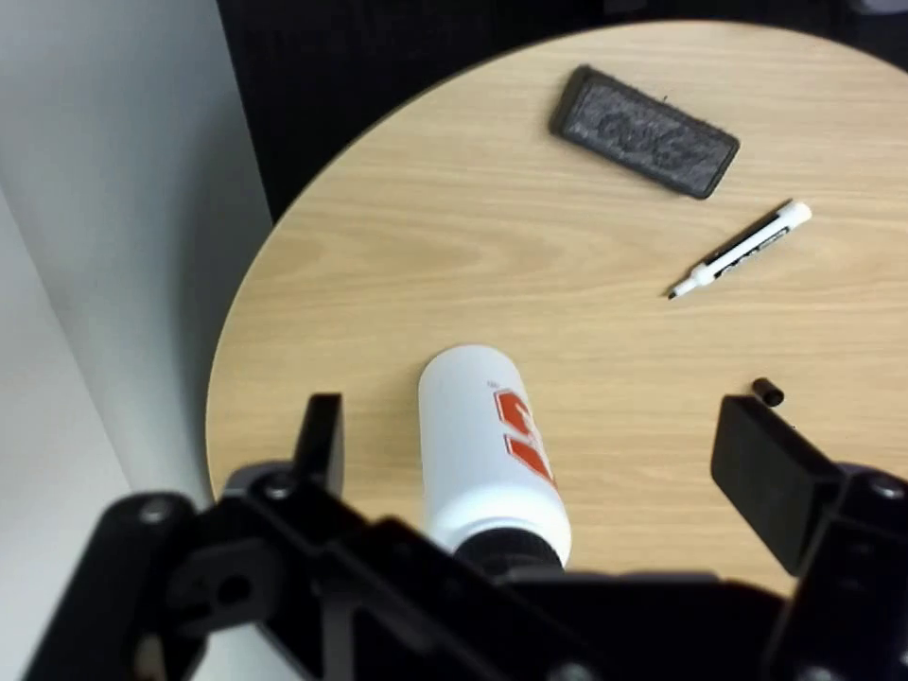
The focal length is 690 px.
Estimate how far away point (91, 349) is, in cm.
49.6
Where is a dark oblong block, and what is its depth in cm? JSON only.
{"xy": [644, 133], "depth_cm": 48.6}
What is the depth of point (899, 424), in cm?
62.4
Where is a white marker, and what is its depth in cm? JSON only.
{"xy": [742, 249], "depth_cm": 53.4}
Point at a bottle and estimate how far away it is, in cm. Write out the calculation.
Position in the image: (470, 426)
Opposite edges: (421, 463), (547, 456)
Apparent span = √((547 − 421)² + (463 − 456)²) = 126 px
True span ≈ 8.6 cm
Depth = focal length × true span / apparent span = 690 × 8.6 / 126 = 47.1 cm
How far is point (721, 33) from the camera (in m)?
0.481
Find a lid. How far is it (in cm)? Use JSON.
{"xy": [508, 547], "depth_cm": 38.2}
